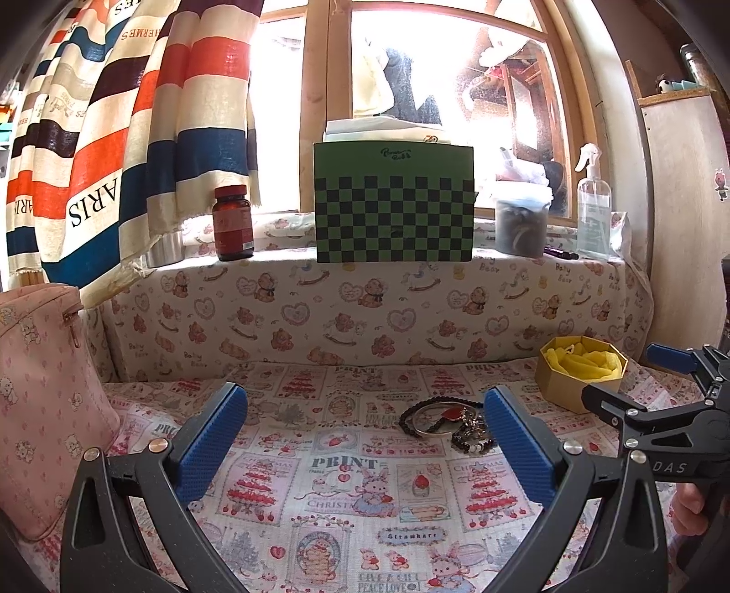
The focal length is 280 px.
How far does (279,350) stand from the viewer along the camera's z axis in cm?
35.9

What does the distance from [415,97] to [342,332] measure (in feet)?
2.557

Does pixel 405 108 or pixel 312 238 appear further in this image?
pixel 405 108

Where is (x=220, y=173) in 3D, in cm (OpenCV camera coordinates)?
(-18.9, -17.4, 30.7)

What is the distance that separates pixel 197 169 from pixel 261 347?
0.248m

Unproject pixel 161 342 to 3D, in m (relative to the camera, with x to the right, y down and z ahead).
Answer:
(-0.317, 0.059, 0.356)

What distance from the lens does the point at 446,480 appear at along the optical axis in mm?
179

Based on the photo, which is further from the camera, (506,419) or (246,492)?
(246,492)

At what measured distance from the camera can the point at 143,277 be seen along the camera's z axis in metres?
0.324

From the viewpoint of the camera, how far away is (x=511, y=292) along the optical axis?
334 mm

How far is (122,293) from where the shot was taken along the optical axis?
32.7cm

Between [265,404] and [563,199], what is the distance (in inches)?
26.54

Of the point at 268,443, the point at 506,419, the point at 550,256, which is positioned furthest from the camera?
the point at 550,256

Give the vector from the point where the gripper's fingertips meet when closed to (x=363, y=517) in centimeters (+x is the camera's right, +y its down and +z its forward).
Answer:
(0.0, 10.7, 1.7)

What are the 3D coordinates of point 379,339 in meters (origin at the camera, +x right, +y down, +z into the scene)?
(0.021, 0.044, 0.355)

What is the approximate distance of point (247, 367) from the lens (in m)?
0.359

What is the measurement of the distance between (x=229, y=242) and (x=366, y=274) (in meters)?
0.186

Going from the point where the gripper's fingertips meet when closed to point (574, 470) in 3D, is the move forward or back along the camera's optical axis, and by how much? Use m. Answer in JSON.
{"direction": "back", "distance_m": 0.082}

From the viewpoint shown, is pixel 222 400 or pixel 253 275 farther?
pixel 253 275

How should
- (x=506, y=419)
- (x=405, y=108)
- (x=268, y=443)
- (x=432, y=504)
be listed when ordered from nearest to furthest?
(x=506, y=419), (x=432, y=504), (x=268, y=443), (x=405, y=108)

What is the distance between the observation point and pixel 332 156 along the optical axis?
0.258 metres

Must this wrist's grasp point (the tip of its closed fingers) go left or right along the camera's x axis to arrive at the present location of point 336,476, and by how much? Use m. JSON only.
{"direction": "left", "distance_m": 0.020}

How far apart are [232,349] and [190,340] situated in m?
0.070

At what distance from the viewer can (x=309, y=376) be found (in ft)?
1.117

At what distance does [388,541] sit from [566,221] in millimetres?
615

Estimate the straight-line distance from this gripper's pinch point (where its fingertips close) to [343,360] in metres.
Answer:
0.240

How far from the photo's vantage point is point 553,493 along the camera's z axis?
49mm
